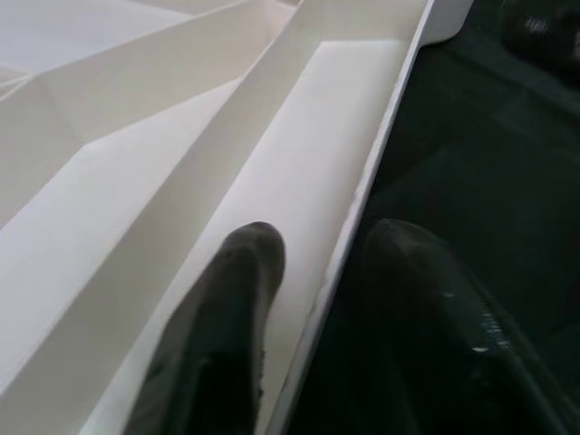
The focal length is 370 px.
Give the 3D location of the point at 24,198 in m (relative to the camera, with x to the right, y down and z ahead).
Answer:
(-0.120, -0.009, 0.162)

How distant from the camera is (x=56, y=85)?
0.556 feet

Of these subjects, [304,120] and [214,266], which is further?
[304,120]

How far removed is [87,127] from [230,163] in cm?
8.3

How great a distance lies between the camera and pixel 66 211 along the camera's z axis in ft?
0.527

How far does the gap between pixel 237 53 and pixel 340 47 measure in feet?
0.208

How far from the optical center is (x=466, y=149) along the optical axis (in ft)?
0.557

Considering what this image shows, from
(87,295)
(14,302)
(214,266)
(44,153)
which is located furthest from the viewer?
(44,153)

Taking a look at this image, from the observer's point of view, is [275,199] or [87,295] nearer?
[87,295]

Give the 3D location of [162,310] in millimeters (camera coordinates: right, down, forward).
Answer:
(-44, 31, 122)

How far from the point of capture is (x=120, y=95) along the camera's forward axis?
183 millimetres

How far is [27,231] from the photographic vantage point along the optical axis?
15.3 cm

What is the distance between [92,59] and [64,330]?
0.445 ft

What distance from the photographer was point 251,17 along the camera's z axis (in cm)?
19.3

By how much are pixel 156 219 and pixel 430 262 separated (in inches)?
3.44

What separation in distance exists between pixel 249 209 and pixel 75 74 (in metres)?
0.108

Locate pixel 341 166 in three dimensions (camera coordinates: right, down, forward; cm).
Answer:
(2.0, -2.2, 15.8)

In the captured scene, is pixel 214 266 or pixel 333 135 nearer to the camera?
pixel 214 266

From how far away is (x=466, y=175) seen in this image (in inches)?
6.29

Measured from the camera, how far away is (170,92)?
19.5cm

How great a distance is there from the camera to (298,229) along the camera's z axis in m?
0.143

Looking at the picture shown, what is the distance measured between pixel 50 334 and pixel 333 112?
14.9 centimetres

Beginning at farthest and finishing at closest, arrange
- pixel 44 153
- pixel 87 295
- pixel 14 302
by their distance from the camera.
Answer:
pixel 44 153
pixel 14 302
pixel 87 295
